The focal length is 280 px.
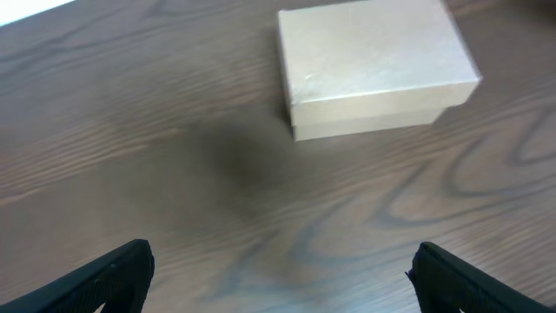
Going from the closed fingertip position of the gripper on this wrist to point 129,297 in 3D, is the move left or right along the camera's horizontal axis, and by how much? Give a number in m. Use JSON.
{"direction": "left", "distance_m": 0.045}

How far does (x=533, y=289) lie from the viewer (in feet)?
1.03

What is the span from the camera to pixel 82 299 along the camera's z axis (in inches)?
2.53

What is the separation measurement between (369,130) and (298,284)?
0.719 feet

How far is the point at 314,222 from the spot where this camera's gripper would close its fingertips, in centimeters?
26.7

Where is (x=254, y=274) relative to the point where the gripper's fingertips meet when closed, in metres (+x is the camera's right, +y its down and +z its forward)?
(-0.029, 0.108, 0.243)

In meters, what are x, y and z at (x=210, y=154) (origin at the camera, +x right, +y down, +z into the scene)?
(-0.097, -0.003, 0.395)

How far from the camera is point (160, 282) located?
13.48 inches

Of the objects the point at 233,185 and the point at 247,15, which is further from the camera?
the point at 247,15

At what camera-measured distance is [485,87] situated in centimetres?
40.0

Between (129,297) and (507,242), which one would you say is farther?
(507,242)

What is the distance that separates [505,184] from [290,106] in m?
0.29

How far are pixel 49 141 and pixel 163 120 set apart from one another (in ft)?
0.59

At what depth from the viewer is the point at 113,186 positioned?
0.39 meters

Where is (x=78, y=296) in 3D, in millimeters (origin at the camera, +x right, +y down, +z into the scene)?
(-46, 32, 63)

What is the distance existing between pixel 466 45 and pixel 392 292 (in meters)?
0.37

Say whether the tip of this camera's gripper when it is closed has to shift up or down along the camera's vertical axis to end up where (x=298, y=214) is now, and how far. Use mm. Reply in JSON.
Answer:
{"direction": "down", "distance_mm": 40}

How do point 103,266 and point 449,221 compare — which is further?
point 449,221

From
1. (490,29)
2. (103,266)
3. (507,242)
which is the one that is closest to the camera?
(103,266)

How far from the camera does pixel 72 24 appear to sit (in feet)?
1.64

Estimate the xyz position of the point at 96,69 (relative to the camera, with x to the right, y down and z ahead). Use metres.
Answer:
(-0.303, -0.143, 0.462)

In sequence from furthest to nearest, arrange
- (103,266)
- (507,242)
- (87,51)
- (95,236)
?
(87,51) → (95,236) → (507,242) → (103,266)

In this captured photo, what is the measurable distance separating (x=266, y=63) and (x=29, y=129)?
38.0cm

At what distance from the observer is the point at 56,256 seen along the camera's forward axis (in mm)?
362

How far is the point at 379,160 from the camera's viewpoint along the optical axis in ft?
1.23

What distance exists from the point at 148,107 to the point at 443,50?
0.40 meters

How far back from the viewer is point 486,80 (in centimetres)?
40.3
